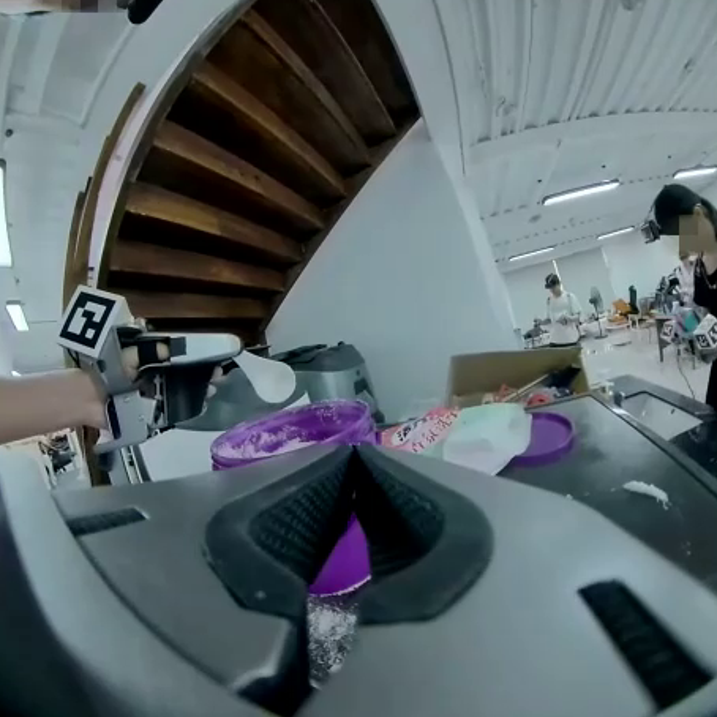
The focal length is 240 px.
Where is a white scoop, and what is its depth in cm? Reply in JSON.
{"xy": [270, 376], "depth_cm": 25.8}
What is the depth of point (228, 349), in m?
0.24
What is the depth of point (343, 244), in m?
1.61
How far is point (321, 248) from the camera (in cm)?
167.5
